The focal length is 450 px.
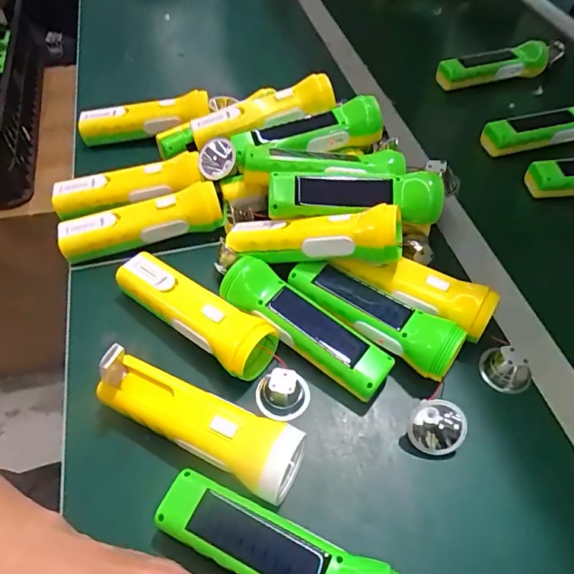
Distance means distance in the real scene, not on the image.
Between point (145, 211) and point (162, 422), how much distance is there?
23.2 centimetres

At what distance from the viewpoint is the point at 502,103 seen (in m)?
0.759

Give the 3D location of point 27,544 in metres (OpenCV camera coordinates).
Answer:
(-0.157, 0.155, 0.272)

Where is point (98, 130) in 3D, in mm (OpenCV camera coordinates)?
(-246, -204, 589)

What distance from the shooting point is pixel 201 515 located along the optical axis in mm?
303

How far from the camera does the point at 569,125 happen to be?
1.900 feet

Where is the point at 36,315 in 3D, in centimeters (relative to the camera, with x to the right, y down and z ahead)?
(-54.5, 6.2, 98.3)

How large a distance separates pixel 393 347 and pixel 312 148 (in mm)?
223

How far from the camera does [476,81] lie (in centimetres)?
69.6

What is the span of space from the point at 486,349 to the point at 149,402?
297 millimetres

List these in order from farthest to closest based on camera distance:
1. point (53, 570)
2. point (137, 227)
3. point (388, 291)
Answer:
point (137, 227), point (388, 291), point (53, 570)

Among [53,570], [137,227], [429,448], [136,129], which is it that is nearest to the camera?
[53,570]

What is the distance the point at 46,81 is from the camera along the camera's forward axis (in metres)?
1.059

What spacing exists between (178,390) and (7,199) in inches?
25.61

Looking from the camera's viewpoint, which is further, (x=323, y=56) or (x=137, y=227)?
(x=323, y=56)

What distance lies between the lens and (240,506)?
0.309 m

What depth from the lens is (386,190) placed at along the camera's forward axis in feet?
1.447

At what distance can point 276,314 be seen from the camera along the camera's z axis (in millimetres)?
392

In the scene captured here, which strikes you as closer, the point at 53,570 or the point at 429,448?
the point at 53,570

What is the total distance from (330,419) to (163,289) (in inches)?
7.39

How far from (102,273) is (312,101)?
30.7cm

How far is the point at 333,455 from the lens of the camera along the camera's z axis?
364 mm

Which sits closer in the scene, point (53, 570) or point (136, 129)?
point (53, 570)
